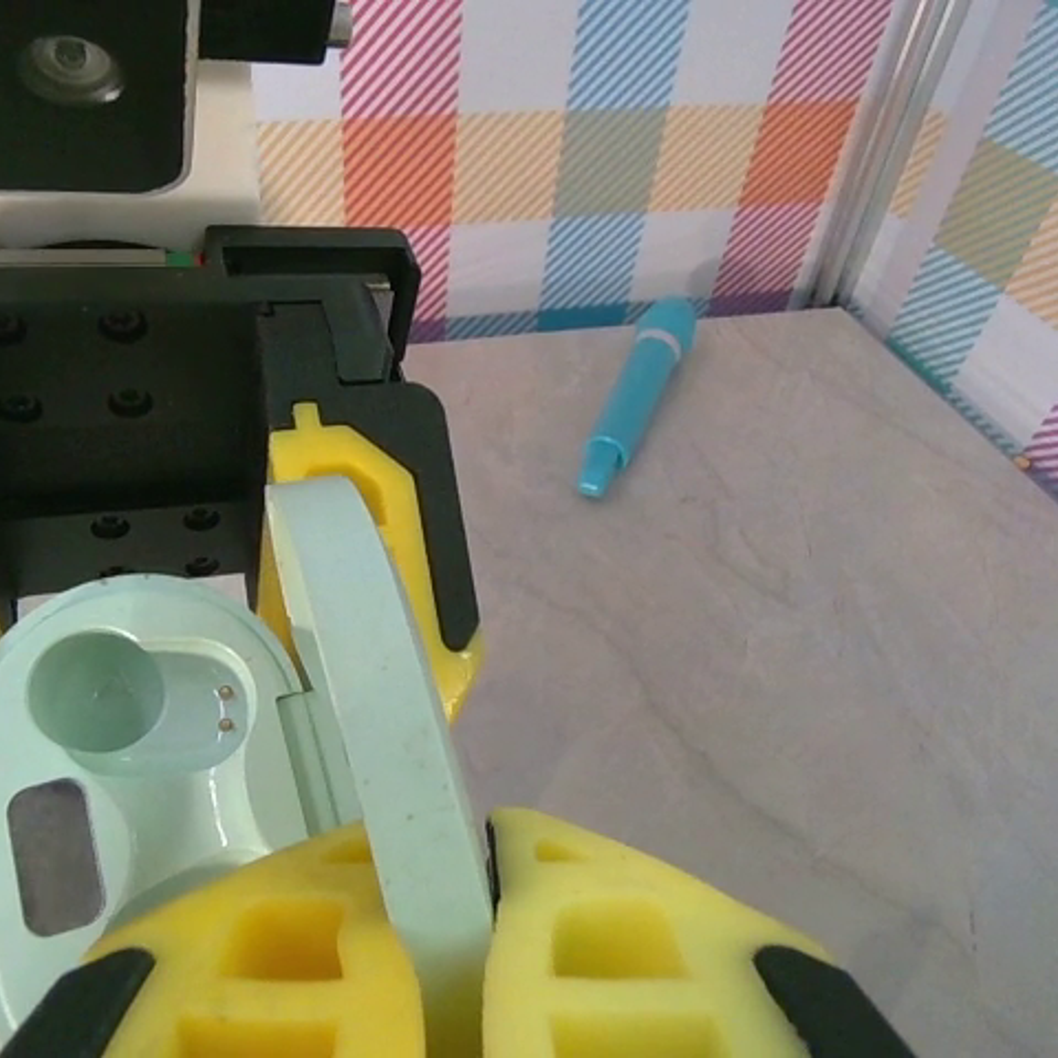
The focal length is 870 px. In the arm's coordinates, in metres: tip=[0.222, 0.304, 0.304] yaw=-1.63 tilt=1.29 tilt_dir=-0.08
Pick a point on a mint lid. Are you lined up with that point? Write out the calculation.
Mint lid: at (386, 730)
Spot straight below the gripper: (453, 858)
Gap right in the image ~ -0.008 m
Gap up in the image ~ -0.004 m
Image right, in the arm's axes = (cos(yaw), sin(yaw)) = (cos(-1.63), sin(-1.63)) = (-0.059, -0.998)
Image up, in the arm's axes = (-sin(yaw), cos(yaw)) = (0.998, -0.059)
Move = gap right * image right + gap up * image up = -0.008 * (-0.059, -0.998) + (-0.004) * (0.998, -0.059) = (-0.004, 0.008) m
Target = tip + move = (0.222, 0.304) + (-0.004, 0.008) = (0.218, 0.312) m
Distance to move = sqrt((-0.004)**2 + 0.008**2) = 0.009 m
Lined up (within 0.02 m)? 0.009 < 0.02, so yes
